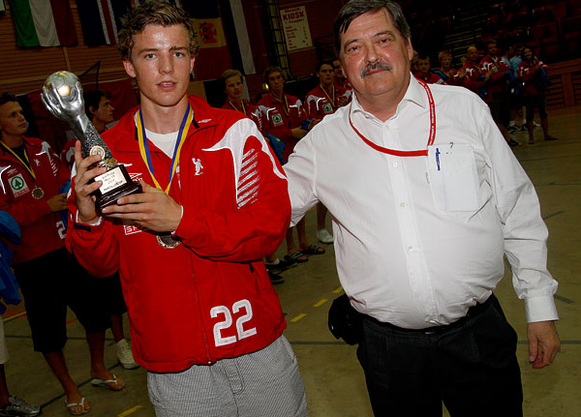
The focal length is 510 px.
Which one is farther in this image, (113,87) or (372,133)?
(113,87)

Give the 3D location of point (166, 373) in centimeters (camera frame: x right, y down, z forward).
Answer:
(-40, 53, 161)

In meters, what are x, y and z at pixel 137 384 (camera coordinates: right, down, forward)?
(-1.14, 1.31, 3.75)

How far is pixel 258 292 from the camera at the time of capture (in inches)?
66.2

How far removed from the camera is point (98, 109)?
3.91 m

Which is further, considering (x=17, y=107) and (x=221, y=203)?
(x=17, y=107)

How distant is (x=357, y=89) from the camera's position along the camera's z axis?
69.6 inches

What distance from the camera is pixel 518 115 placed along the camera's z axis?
44.8 feet

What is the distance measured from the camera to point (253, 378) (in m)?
1.62

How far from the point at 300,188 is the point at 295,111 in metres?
4.36

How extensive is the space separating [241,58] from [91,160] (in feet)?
52.6

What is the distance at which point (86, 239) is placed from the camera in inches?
58.7

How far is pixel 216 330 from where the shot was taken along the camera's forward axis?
1.58 metres

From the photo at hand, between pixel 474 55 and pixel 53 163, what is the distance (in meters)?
8.04

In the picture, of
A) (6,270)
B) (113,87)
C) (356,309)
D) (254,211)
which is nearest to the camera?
(254,211)

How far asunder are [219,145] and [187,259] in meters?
0.38

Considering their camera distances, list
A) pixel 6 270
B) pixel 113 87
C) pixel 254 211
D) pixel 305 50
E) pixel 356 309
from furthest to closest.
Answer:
pixel 305 50
pixel 113 87
pixel 6 270
pixel 356 309
pixel 254 211

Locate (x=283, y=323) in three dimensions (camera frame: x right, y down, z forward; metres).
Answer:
(-0.03, 0.40, 1.75)

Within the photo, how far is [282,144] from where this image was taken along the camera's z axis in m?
5.29

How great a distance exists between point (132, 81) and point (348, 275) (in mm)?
12057

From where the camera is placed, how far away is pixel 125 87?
37.6 feet

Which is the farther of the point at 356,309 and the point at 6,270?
the point at 6,270

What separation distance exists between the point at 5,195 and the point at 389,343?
2.76 m
